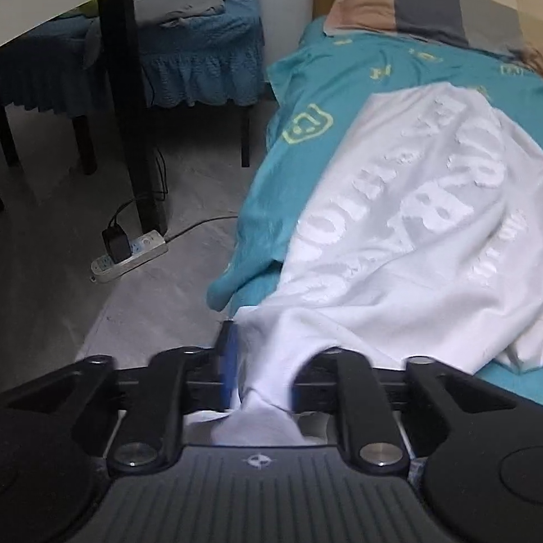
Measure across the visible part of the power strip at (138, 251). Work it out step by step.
Actual size ~ 18.2 cm
Edges: (92, 275), (164, 239)
Size in pixels = sqrt((164 - 92)**2 + (275 - 239)**2) = 80 px
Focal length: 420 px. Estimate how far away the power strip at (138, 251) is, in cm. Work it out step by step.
Distance from the camera = focal length * actual size / size in pixels = 420 * 18.2 / 80 = 95.5 cm
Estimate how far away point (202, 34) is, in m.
0.897
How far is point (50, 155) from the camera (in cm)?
123.8
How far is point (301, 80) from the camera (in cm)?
69.7
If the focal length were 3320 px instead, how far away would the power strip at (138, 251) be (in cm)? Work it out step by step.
Distance from the camera = focal length * actual size / size in pixels = 3320 * 18.2 / 80 = 755.3 cm
